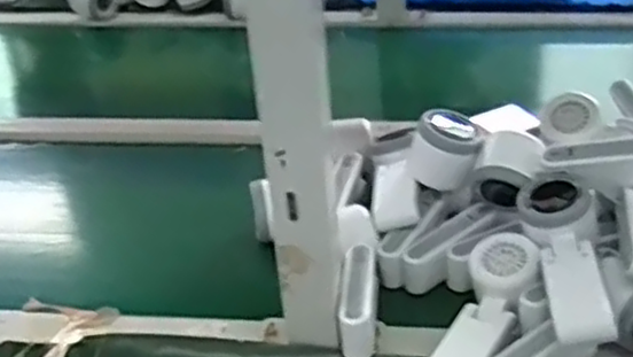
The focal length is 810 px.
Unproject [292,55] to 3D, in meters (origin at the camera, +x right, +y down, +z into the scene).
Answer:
(-0.014, -0.076, 0.507)

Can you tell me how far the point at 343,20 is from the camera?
1221 millimetres

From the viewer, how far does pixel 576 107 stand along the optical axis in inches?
29.15

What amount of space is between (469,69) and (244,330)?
96.2cm

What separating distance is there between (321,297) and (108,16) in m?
0.805

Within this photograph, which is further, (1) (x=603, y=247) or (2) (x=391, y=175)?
(2) (x=391, y=175)

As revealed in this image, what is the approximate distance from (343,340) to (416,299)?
4.27 inches

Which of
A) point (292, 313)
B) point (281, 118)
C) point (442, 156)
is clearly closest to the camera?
point (281, 118)

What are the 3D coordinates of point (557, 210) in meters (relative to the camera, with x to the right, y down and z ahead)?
(0.191, 0.025, 0.632)

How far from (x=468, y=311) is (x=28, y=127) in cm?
62.1

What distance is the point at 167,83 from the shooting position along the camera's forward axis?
1858 millimetres

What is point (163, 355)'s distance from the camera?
2.012 feet

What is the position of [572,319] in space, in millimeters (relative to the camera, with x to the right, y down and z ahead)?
(177, 97, 548)

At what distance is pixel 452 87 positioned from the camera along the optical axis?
1.517 m

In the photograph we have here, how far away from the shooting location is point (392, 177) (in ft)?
2.466

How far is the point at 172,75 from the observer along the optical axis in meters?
1.850

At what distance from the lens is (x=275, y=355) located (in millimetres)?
613

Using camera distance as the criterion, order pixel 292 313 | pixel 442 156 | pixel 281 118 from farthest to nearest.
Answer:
pixel 442 156 > pixel 292 313 > pixel 281 118

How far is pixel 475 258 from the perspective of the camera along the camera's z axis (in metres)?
0.649

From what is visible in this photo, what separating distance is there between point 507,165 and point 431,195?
85 millimetres

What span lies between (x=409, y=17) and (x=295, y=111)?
0.705m

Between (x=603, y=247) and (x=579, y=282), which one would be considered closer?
(x=579, y=282)

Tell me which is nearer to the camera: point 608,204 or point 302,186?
point 302,186
